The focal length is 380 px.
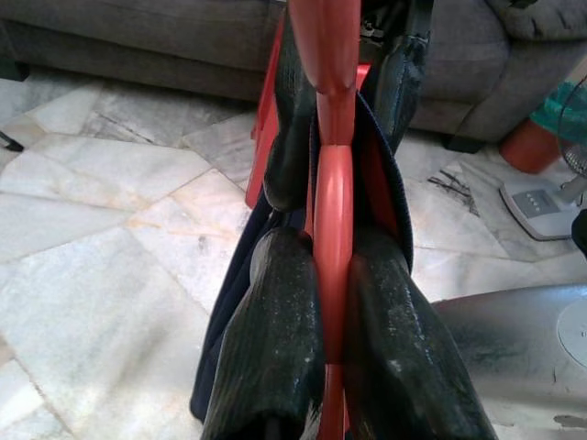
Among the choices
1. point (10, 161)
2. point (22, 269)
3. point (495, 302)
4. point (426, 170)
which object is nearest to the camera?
point (495, 302)

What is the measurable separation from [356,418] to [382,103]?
3.80 inches

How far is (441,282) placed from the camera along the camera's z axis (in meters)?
1.018

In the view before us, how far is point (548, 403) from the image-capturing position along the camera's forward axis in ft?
0.786

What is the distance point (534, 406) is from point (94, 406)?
746mm

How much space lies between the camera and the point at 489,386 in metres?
0.266

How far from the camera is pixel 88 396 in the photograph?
706mm

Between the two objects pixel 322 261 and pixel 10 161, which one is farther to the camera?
pixel 10 161

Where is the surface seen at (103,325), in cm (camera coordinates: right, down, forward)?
(-41.5, 23.2, 78.6)

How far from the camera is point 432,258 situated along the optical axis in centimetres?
106.2

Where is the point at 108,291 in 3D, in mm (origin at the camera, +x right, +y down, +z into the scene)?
(-426, 166, 832)

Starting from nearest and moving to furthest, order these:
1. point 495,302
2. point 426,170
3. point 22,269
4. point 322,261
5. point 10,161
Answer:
1. point 322,261
2. point 495,302
3. point 22,269
4. point 10,161
5. point 426,170

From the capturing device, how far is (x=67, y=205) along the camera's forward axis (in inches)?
36.89

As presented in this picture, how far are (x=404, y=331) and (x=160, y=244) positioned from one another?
943mm

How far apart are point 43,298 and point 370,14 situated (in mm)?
912

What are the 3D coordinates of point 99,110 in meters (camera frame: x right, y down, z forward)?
(-0.621, -0.341, 1.156)

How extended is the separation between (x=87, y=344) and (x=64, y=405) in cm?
11.6

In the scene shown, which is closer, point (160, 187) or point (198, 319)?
point (198, 319)

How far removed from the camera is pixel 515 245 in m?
1.164

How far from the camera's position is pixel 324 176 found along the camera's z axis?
0.271ft

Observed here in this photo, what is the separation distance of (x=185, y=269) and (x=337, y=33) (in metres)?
0.900

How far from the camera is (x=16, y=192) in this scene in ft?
3.062
